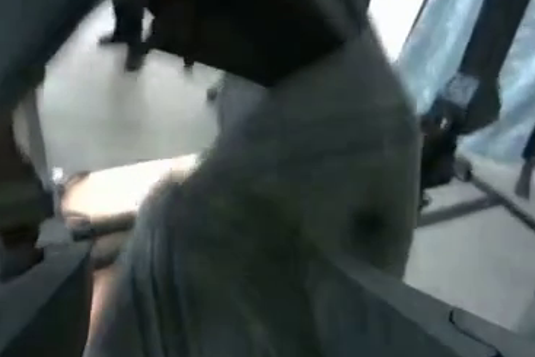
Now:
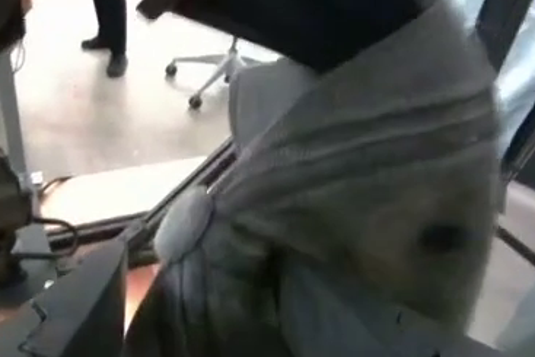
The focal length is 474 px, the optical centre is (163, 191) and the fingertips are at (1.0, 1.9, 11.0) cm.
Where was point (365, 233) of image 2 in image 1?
[306, 219]
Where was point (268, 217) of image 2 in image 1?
[225, 209]
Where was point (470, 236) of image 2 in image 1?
[391, 223]
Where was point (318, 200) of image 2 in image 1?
[266, 193]
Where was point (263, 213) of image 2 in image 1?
[220, 206]
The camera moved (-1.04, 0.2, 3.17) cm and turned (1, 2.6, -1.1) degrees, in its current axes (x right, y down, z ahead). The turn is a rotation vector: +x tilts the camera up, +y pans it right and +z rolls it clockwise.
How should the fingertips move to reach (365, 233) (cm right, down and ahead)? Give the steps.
Match in image 1: (306, 219)
Lens distortion: small
With the camera's turn undone = (306, 219) rotated by (-1, -2.6, 1.1) degrees = (282, 229)
Shift in x = 282 − 365 = -83 px
Pixels from centre = 282 − 163 = 119 px
Depth = (focal length × move right − pixels from centre × move ahead) ÷ shift = (474 × (-1.04) − 119 × 3.17) ÷ (-83) = (-492.96 − 377.23) ÷ (-83) = -870.19 ÷ (-83) = 10.5 cm
Right of the camera = (x − centre x) × depth ÷ focal length = (365 − 163) × 10.5 ÷ 474 = 4.5 cm
Down from the camera = (y − centre y) × depth ÷ focal length = (233 − 191) × 10.5 ÷ 474 = 0.9 cm
From the fingertips = (right, down, depth) − fingertips = (4.5, 0.9, 10.5) − (1.0, 1.9, 11.0) = (3.5, -1.0, -0.5) cm
Would the fingertips close on that exact spot? maybe
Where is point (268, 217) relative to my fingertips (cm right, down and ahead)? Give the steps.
Match in image 1: (225, 209)
Lens distortion: small
With the camera's turn undone = (225, 209) rotated by (-1, -2.6, 1.1) degrees = (203, 218)
Shift in x = 203 − 268 = -65 px
Pixels from centre = 203 − 163 = 40 px
Depth = (focal length × move right − pixels from centre × move ahead) ÷ shift = (474 × (-1.04) − 40 × 3.17) ÷ (-65) = (-492.96 − 126.8) ÷ (-65) = -619.76 ÷ (-65) = 9.5 cm
Right of the camera = (x − centre x) × depth ÷ focal length = (268 − 163) × 9.5 ÷ 474 = 2.1 cm
Down from the camera = (y − centre y) × depth ÷ focal length = (217 − 191) × 9.5 ÷ 474 = 0.5 cm
From the fingertips = (right, down, depth) − fingertips = (2.1, 0.5, 9.5) − (1.0, 1.9, 11.0) = (1.1, -1.4, -1.5) cm
Would the fingertips close on that exact spot? maybe
